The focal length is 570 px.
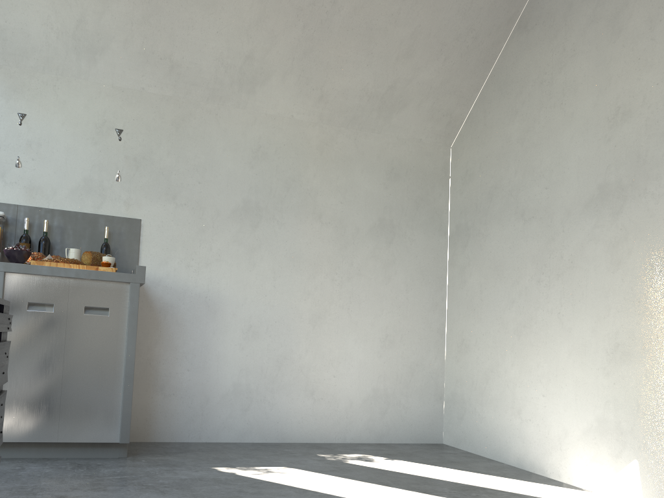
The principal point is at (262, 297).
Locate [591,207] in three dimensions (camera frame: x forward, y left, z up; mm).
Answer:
(3243, -1891, 516)

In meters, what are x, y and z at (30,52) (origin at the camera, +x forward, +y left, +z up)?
(3.58, 1.45, 1.55)

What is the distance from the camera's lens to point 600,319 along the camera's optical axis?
10.3 feet

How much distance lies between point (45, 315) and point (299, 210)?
77.0 inches

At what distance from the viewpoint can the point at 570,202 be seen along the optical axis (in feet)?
11.1

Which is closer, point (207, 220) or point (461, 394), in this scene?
point (207, 220)

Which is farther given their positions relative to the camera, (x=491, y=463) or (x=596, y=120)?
(x=491, y=463)

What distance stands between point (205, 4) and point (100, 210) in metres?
1.46

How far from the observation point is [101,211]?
3.74 meters

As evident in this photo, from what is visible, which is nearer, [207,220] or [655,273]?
[655,273]

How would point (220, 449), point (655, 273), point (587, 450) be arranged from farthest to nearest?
point (220, 449), point (587, 450), point (655, 273)

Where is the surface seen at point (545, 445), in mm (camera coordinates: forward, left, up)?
(3446, -1711, -898)

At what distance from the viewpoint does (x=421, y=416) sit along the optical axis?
4.36 meters

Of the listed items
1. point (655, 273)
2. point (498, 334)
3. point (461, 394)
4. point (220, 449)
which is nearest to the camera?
point (655, 273)

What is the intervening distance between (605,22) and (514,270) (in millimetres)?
1523

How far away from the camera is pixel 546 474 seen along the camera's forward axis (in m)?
3.42

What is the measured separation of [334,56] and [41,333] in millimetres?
2663

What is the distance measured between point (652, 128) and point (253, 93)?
7.87ft

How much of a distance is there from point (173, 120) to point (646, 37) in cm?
280

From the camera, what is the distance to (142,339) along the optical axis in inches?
149

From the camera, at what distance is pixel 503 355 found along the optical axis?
3840 mm

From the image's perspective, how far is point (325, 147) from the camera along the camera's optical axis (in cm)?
425

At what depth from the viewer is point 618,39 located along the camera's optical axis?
3.15m
